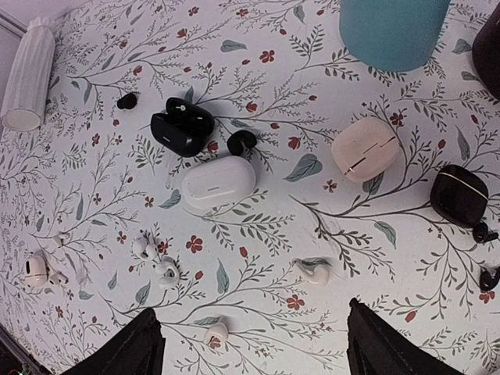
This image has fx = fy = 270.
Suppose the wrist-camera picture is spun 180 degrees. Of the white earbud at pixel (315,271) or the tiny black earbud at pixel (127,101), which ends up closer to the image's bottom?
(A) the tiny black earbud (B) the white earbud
A
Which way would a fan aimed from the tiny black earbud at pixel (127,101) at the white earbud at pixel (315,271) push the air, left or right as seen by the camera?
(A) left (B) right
B
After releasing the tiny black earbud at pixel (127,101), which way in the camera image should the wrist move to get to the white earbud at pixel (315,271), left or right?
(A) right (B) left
A
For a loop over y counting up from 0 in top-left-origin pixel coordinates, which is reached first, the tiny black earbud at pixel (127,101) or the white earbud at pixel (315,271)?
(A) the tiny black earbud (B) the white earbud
A
